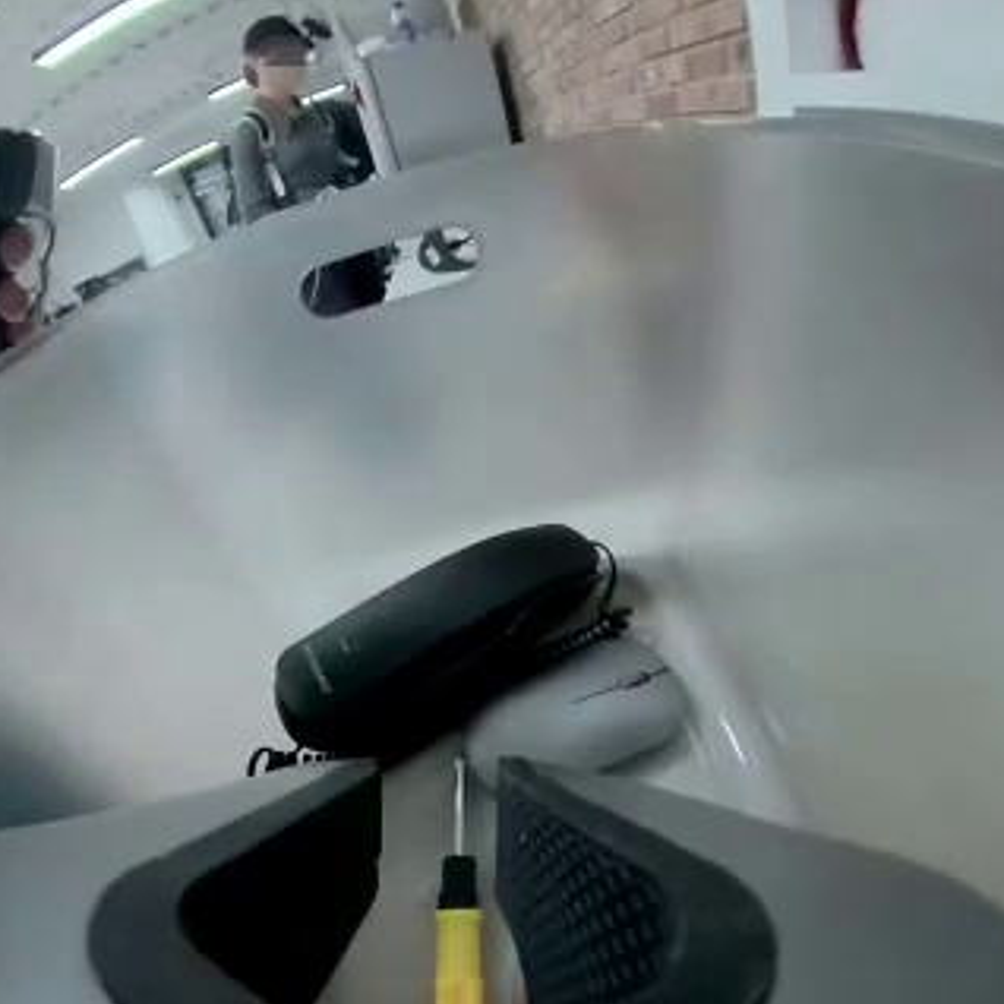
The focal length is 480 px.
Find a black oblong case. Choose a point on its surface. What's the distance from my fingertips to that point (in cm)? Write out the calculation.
Where the fingertips would meet: at (410, 754), depth ≈ 10.7 cm
Black oblong case: at (437, 629), depth ≈ 22.5 cm
Forward = object depth - fingertip depth = 22.5 - 10.7 = 11.8 cm
Right of the fingertips ≈ 0.6 cm
Down from the fingertips ≈ -0.5 cm
Total distance = sqrt(forward^2 + right^2 + down^2) = sqrt(11.8^2 + 0.6^2 + (-0.5)^2) = 11.8 cm
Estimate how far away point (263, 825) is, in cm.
6.9
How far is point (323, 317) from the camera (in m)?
0.205
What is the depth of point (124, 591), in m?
0.171
